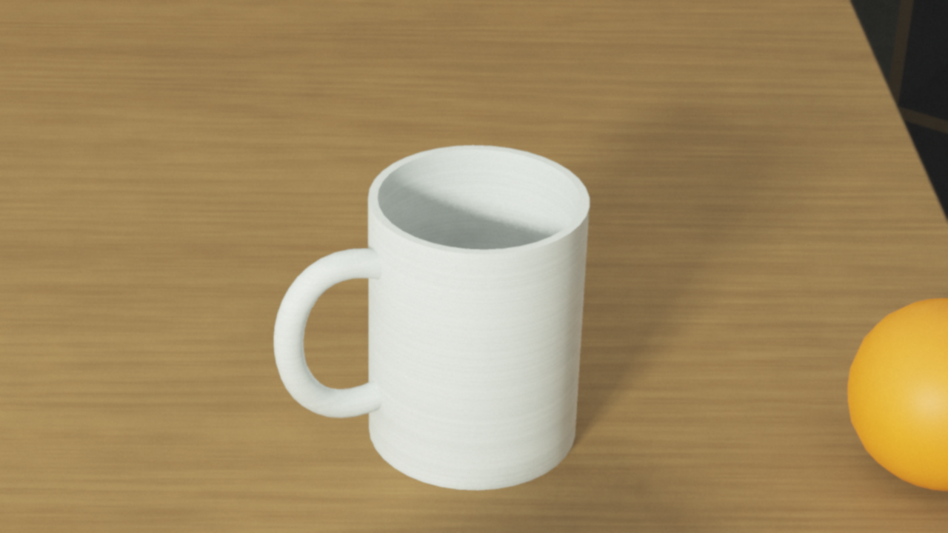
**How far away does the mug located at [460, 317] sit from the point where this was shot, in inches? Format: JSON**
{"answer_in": 26.6}

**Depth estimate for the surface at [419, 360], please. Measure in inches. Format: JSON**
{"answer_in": 27.2}

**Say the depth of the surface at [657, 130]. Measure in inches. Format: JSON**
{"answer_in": 37.3}

